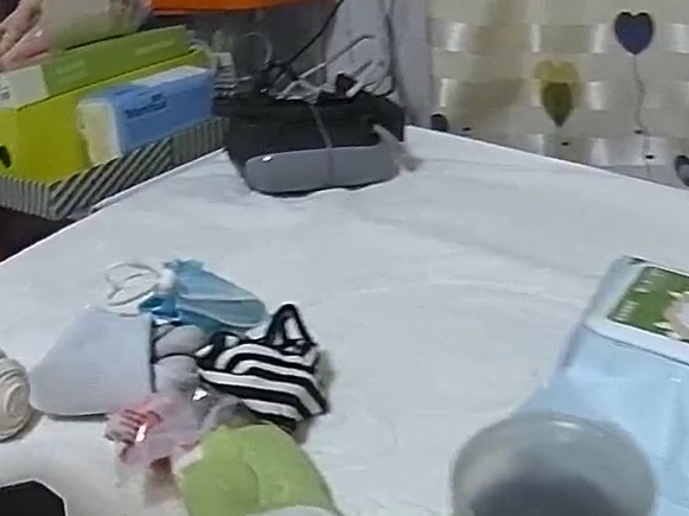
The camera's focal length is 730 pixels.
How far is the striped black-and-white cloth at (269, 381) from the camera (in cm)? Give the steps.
Actual size ≈ 5.0 cm
Opposite edges: (241, 335), (299, 430)
Size in the image = √((299 − 241)² + (430 − 335)²) = 111 px
Depth = focal length × actual size ÷ size in the image = 730 × 5.0 ÷ 111 = 32.9 cm
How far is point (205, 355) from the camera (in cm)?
32.5
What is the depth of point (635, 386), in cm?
25.7
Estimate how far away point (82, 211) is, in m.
0.670
